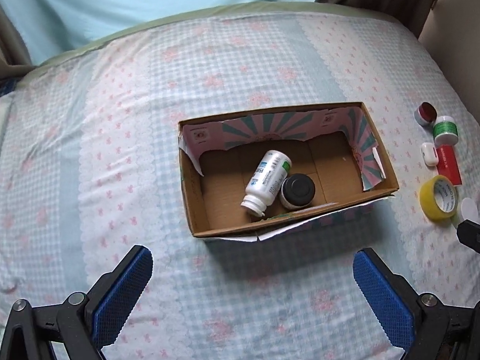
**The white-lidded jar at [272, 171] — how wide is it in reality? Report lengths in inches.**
About 2 in.

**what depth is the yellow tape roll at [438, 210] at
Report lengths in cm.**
About 38 cm.

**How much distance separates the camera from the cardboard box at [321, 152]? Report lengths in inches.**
About 18 in.

